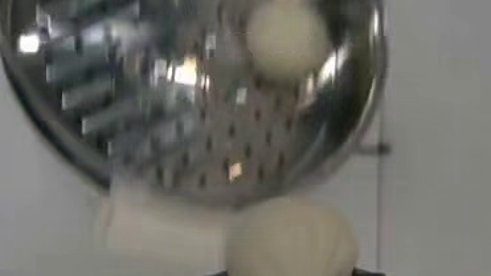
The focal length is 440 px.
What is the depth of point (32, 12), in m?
0.321
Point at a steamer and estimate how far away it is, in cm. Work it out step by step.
Location: (111, 77)
Edges: (4, 69), (385, 69)
Apparent size = 385 - 4 = 381 px
Physical size ≈ 28.7 cm
Depth = focal length · physical size / apparent size = 440 · 28.7 / 381 = 33.1 cm
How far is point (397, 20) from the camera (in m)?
0.647
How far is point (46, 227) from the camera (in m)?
0.443
